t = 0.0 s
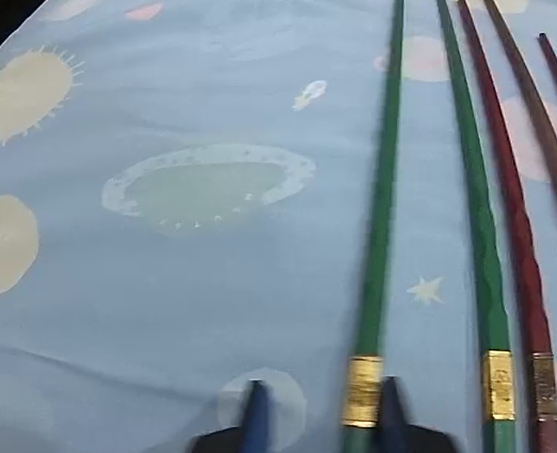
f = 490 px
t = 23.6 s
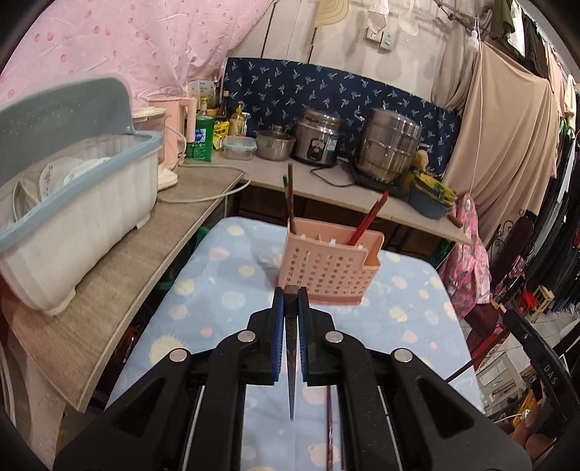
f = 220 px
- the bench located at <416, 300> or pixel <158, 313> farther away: bench located at <416, 300>
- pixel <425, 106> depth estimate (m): 0.973
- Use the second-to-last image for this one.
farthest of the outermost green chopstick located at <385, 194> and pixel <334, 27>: pixel <334, 27>
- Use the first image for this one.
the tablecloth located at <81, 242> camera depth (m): 0.161
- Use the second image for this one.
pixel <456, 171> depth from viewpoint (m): 1.016
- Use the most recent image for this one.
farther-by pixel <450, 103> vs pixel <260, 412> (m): 0.675
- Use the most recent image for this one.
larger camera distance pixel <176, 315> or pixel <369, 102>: pixel <369, 102>
